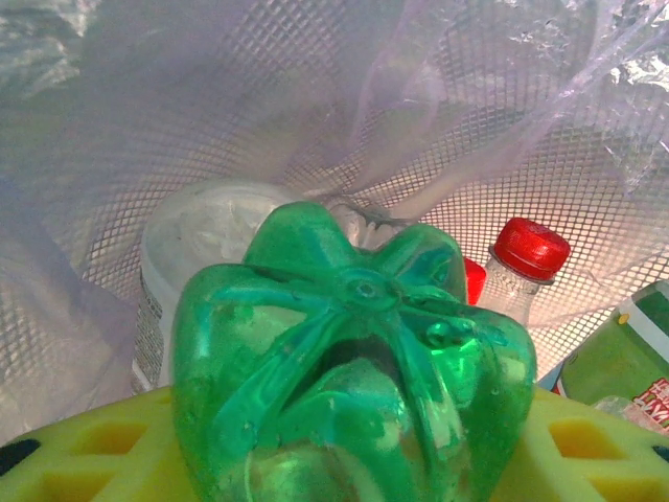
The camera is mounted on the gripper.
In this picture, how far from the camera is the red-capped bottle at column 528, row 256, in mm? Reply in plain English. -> The depth of the red-capped bottle at column 528, row 256 is 167mm.
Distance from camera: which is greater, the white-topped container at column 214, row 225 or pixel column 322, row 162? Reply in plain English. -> Between the white-topped container at column 214, row 225 and pixel column 322, row 162, the one lying at greater depth is pixel column 322, row 162.
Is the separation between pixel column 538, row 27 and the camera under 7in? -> Yes
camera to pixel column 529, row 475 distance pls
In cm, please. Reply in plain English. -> The z-distance from the camera to pixel column 529, row 475 is 6.2cm.
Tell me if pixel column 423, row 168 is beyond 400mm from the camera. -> No
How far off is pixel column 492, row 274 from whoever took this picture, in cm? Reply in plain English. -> The range from the camera to pixel column 492, row 274 is 17.9cm.
